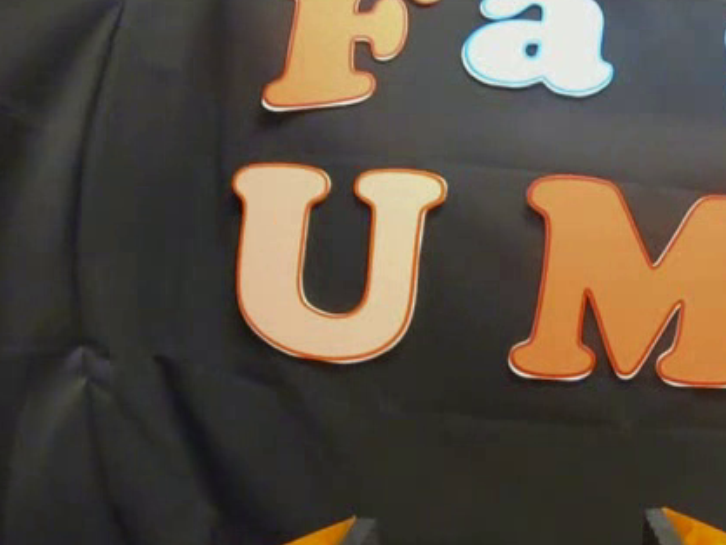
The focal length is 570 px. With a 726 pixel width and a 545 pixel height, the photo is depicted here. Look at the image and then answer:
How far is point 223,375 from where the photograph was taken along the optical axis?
0.781 m

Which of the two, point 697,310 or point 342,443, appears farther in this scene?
point 342,443

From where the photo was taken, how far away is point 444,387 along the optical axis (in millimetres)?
694

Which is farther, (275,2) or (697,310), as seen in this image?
(275,2)

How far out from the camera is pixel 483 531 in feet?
2.241

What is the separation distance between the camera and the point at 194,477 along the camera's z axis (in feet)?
2.604

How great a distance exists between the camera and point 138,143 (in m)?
0.816

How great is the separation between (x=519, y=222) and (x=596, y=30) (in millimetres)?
339

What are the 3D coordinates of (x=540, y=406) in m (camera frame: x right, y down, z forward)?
(0.219, 0.196, 0.661)

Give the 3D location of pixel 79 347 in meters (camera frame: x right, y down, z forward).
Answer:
(-0.430, 0.122, 0.747)

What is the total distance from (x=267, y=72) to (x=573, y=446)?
0.740 m

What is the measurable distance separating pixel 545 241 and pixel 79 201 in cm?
67.8

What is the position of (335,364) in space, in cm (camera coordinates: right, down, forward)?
(-4.0, 13.9, 73.7)

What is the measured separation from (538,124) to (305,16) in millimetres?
412

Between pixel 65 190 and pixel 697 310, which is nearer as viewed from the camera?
pixel 697 310

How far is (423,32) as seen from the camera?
726 millimetres

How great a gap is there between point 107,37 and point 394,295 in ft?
2.284

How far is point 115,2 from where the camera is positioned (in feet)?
2.639

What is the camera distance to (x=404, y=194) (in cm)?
71.1

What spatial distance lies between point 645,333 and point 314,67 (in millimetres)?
622

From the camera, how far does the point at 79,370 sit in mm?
735
